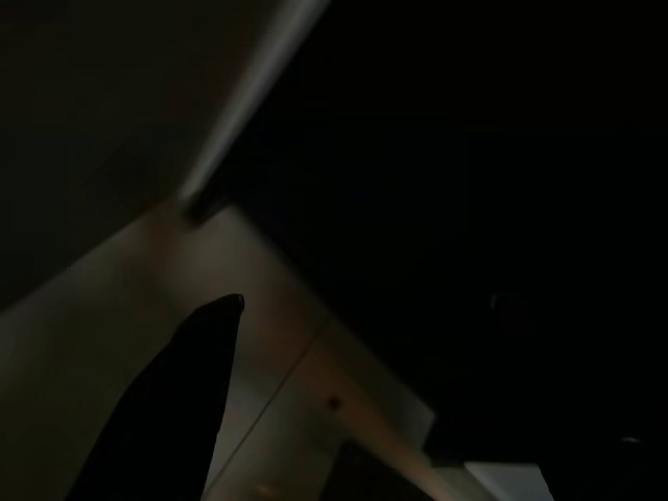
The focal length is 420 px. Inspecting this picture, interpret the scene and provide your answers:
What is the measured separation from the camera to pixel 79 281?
0.795 m

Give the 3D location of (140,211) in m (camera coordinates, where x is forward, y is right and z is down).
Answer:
(0.792, -0.365, -0.055)

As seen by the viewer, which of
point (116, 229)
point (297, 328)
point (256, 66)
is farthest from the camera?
point (297, 328)

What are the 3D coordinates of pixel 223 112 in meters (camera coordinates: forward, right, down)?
(0.678, -0.178, -0.205)

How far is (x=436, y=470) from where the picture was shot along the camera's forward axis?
102.1cm

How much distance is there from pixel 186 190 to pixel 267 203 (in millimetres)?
177

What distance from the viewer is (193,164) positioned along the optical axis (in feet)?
2.537

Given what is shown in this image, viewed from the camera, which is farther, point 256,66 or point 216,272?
point 216,272

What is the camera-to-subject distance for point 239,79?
628mm

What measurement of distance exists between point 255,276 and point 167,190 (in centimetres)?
26.5

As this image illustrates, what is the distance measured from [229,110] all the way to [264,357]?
49.9 centimetres

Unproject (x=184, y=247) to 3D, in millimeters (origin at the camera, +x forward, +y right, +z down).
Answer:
(879, -314, 15)

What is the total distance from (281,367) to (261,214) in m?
0.329

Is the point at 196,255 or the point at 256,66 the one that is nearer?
the point at 256,66

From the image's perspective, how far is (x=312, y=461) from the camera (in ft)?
2.861

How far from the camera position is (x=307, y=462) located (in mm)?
866

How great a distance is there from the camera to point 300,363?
942 millimetres

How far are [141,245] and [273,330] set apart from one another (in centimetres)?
32.4

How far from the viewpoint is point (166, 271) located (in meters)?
0.848

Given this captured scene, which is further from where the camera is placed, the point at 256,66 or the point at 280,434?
the point at 280,434

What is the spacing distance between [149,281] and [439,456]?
0.693 meters

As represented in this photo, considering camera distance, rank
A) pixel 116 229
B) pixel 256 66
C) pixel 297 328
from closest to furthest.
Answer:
1. pixel 256 66
2. pixel 116 229
3. pixel 297 328

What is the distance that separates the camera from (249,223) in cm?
93.5
